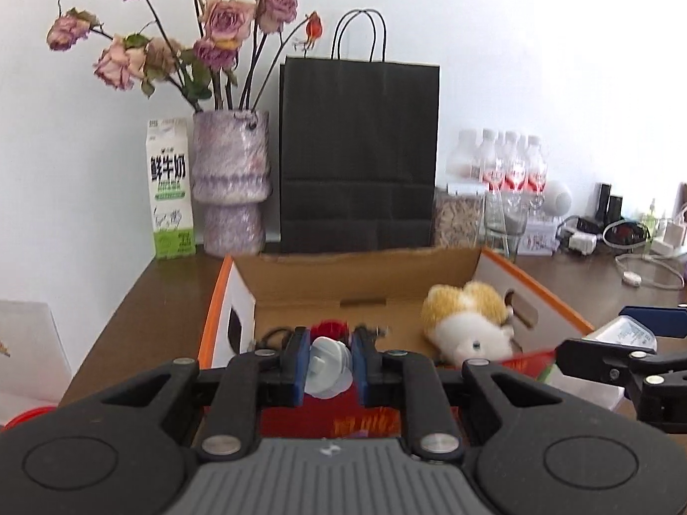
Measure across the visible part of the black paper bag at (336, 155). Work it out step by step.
Real size: about 25.0 cm
Edge pixels: (280, 155), (435, 156)
Size in pixels = sqrt((435 - 280)^2 + (156 - 155)^2) = 155 px
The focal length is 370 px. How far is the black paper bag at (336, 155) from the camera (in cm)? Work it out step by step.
Distance from the camera = focal length * real size / size in pixels = 370 * 25.0 / 155 = 59.7 cm
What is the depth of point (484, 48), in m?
0.644
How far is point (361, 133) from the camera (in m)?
0.573
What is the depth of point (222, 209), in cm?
57.8
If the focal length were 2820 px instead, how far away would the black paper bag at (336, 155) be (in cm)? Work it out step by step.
Distance from the camera = focal length * real size / size in pixels = 2820 * 25.0 / 155 = 454.8 cm
